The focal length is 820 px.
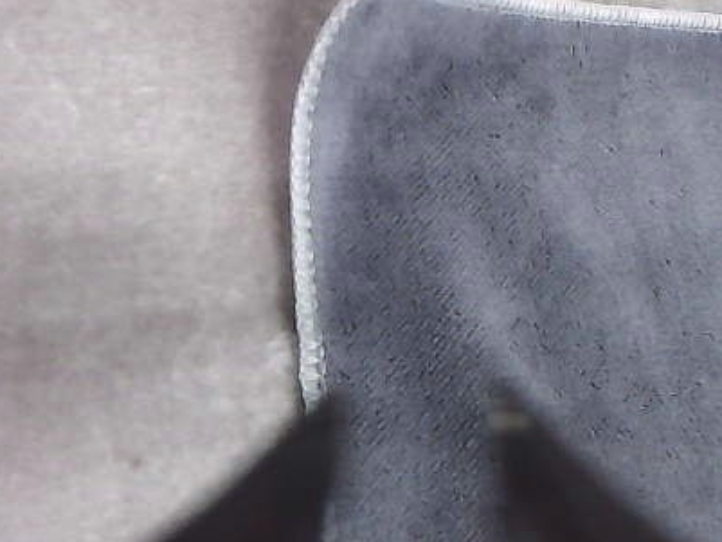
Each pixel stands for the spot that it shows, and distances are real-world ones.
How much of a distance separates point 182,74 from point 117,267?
0.056 m

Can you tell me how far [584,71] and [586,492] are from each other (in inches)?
8.34

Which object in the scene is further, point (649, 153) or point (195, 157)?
point (649, 153)

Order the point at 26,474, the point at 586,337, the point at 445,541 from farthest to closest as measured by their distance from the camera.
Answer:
1. the point at 586,337
2. the point at 445,541
3. the point at 26,474

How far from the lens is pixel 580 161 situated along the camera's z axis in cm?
26.7

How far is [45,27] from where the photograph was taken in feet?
0.701

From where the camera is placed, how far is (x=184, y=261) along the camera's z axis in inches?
8.42

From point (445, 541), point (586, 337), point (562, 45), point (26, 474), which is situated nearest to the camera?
point (26, 474)

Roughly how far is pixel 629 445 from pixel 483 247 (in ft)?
0.239

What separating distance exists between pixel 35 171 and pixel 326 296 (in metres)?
0.079

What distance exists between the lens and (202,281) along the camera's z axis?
0.214m

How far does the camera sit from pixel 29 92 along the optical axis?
0.209m

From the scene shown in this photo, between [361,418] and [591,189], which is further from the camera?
[591,189]

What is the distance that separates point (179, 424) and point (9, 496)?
38 millimetres

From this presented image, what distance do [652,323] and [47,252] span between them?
0.181 metres

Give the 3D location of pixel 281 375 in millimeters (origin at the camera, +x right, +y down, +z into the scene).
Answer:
(-20, 27, 217)

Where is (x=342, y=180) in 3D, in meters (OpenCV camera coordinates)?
(-0.005, -0.026, 0.234)

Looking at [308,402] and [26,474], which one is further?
[308,402]

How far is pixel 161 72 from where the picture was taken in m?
0.222

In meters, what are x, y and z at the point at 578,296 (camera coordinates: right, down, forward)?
(0.068, 0.008, 0.254)

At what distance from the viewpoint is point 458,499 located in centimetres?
21.7

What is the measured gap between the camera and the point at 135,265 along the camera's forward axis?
20.9cm

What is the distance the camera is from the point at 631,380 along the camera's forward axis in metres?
0.252
